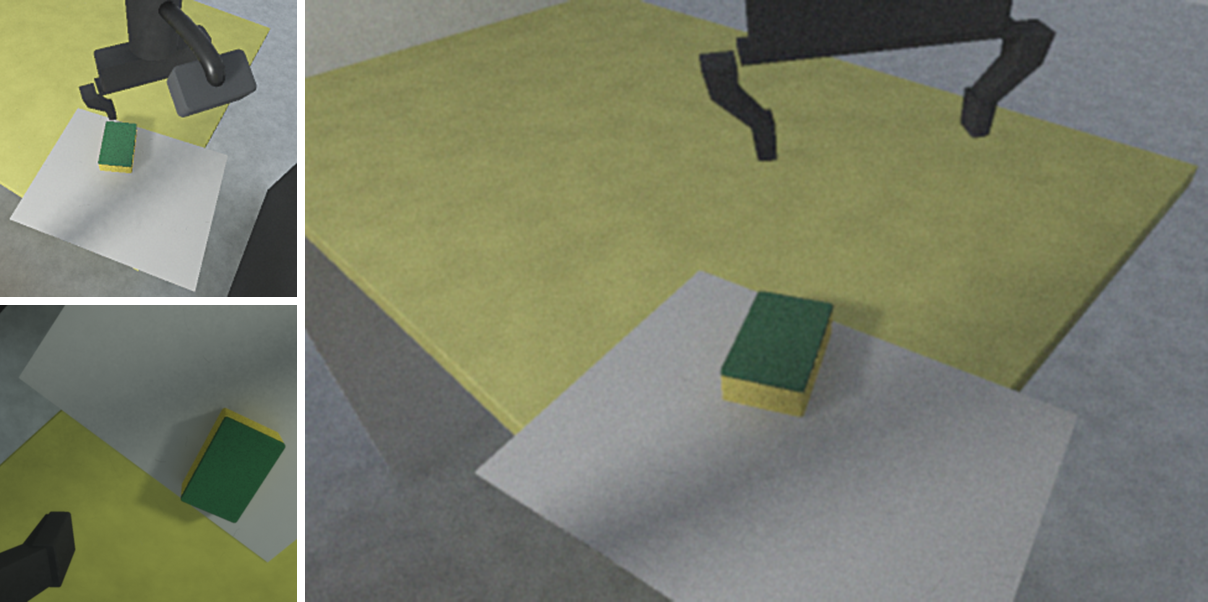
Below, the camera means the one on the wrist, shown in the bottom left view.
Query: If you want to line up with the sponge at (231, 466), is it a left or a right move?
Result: Should be right.
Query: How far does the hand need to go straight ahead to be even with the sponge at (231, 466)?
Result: Around 209mm forward.
